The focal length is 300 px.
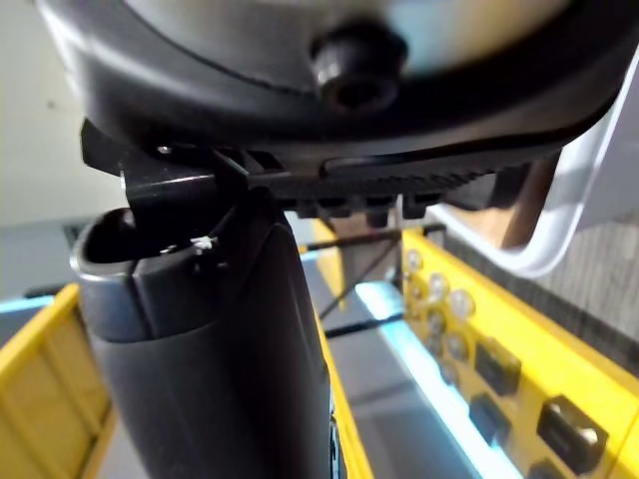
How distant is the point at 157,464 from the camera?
0.202 ft

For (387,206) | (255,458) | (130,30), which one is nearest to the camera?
(130,30)

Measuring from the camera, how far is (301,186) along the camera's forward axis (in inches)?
3.33

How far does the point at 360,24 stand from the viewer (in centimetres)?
4.5

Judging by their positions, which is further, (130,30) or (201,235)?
(201,235)

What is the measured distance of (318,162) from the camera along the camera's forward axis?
0.070 m

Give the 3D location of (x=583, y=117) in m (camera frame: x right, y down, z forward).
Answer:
(0.053, -0.026, 0.061)

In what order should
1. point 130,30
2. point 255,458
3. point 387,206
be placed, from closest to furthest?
point 130,30
point 255,458
point 387,206

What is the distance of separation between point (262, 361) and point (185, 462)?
24 millimetres

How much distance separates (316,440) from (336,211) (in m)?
0.068

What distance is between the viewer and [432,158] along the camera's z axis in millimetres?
68

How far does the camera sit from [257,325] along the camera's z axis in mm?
62

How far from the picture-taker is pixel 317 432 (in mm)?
83

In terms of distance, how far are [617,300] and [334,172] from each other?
0.931 metres

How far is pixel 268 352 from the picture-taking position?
0.064 metres

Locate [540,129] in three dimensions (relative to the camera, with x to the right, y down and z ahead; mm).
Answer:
(44, -24, 62)

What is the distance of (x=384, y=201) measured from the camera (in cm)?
9.7

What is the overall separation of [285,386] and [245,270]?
3.0cm

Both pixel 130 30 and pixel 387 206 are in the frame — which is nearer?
pixel 130 30

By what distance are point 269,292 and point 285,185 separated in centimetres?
3.2

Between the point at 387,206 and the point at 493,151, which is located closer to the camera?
the point at 493,151

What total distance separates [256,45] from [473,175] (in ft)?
0.202

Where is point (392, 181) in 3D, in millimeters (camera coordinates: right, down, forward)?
(18, -17, 82)
